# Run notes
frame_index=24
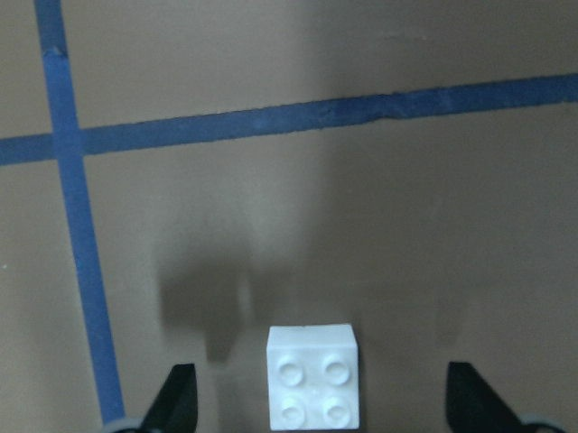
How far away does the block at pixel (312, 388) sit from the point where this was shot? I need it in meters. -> Depth: 0.147 metres.
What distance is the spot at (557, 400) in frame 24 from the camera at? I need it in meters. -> Maybe 0.168 metres.
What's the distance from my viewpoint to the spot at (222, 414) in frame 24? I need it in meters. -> It's about 0.172 metres away.
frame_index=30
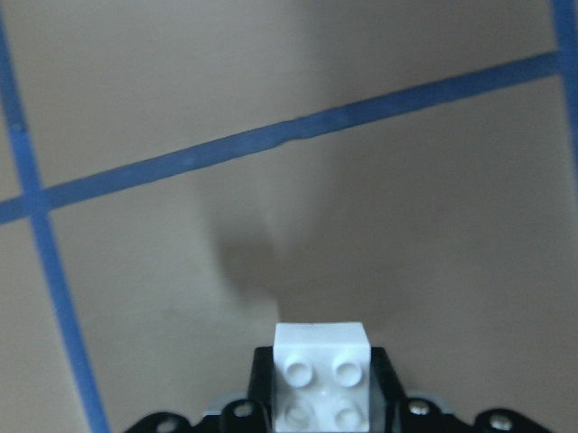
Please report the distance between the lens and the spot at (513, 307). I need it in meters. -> Its depth is about 0.190 metres.
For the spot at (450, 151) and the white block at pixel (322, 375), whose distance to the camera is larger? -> the spot at (450, 151)
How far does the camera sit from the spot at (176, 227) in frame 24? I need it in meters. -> Looks like 0.163 metres.
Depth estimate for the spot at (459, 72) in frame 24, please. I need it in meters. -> I'd say 0.154 metres.
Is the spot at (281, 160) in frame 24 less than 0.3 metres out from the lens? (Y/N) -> Y
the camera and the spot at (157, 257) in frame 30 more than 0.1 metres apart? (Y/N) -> Y
